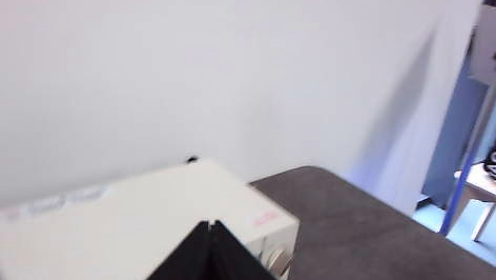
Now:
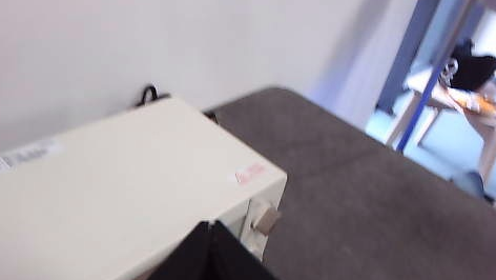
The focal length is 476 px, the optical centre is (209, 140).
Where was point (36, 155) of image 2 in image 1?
[94, 196]
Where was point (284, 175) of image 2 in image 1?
[296, 222]
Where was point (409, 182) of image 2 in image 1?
[436, 255]
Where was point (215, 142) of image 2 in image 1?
[239, 195]
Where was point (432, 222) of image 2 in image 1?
out of view
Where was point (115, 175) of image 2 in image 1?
[153, 213]
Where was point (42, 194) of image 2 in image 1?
[96, 223]
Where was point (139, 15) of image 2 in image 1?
[185, 97]
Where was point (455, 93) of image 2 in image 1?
out of view
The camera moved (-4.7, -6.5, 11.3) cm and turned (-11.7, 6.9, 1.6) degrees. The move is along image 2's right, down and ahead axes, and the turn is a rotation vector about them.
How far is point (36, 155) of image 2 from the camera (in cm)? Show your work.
Same point in image 1: (94, 196)
Lens distortion: small
With the camera's turn undone = (94, 196) rotated by (11.7, -6.9, -1.6) degrees = (32, 103)
Parallax in y = 103 − 155 = -52 px
Pixels from centre = 103 − 140 = -37 px
Depth = (focal length × move down − pixels from centre × move ahead) / parallax = (476 × (-6.5) − (-37) × 11.3) / (-52) = (-3094 − (-418.1)) / (-52) = -2675.9 / (-52) = 51.5 cm
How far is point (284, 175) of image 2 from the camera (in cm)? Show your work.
Same point in image 1: (296, 222)
Lens distortion: small
With the camera's turn undone = (296, 222) rotated by (11.7, -6.9, -1.6) degrees = (238, 122)
Parallax in y = 122 − 175 = -53 px
Pixels from centre = 122 − 140 = -18 px
Depth = (focal length × move down − pixels from centre × move ahead) / parallax = (476 × (-6.5) − (-18) × 11.3) / (-53) = (-3094 − (-203.4)) / (-53) = -2890.6 / (-53) = 54.5 cm
